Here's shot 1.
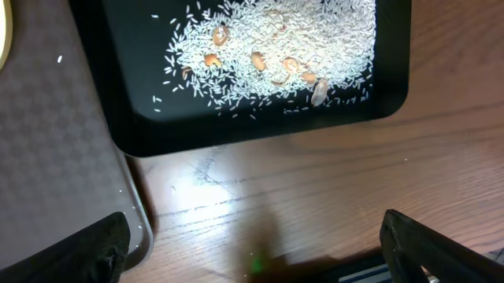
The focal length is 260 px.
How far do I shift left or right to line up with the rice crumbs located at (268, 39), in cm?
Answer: 1.7 centimeters right
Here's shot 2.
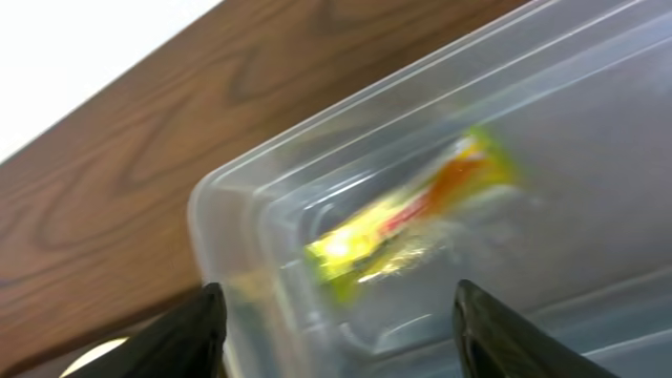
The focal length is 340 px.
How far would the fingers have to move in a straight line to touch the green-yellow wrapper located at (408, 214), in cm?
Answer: 11.7 centimeters
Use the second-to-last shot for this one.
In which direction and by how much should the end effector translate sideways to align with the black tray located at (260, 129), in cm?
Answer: 1.0 centimeters right
